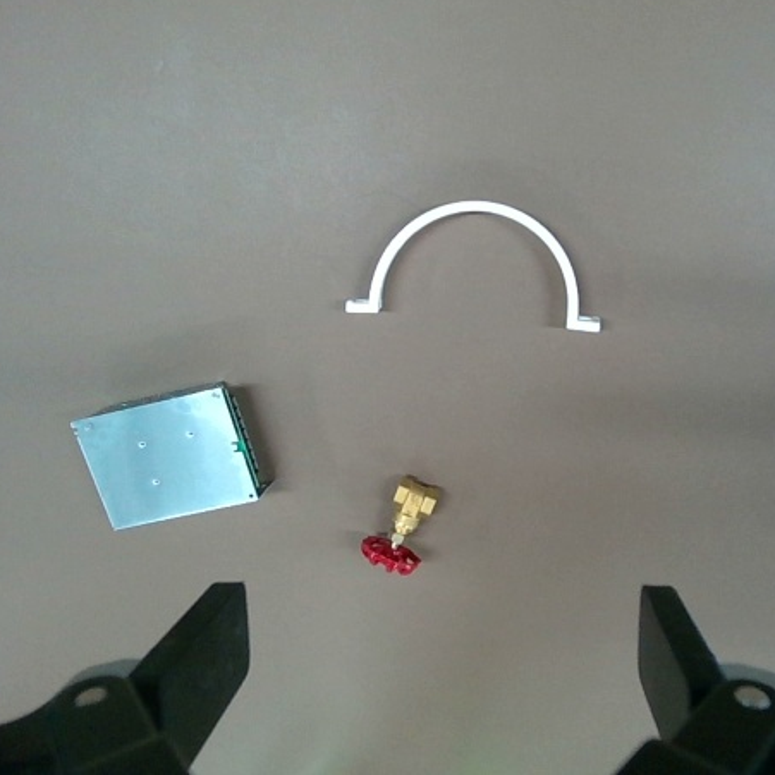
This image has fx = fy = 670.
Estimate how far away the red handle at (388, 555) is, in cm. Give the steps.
True size ≈ 4.6 cm
Opposite edges: (363, 543), (412, 568)
Apparent size = √((412 - 363)² + (568 - 543)²) = 55 px
Distance = focal length · true size / apparent size = 670 · 4.6 / 55 = 56.0 cm
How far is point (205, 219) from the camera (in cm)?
52.7
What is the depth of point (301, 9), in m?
0.490
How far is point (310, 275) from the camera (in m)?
0.536
